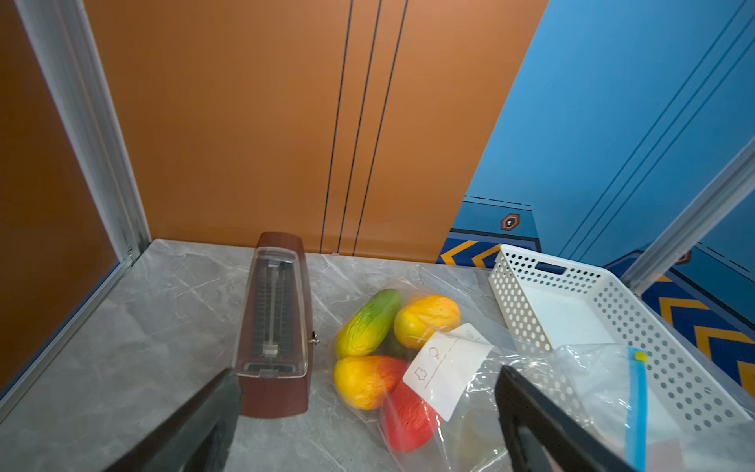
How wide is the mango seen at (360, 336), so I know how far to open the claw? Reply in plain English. To fit around the mango seen at (360, 336), the fingers should spread 4.8cm.
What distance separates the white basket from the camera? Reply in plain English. From where the picture was taken, the white basket is about 58.0cm away.
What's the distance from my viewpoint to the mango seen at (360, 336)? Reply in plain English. The camera is separated from the mango seen at (360, 336) by 34.4cm.
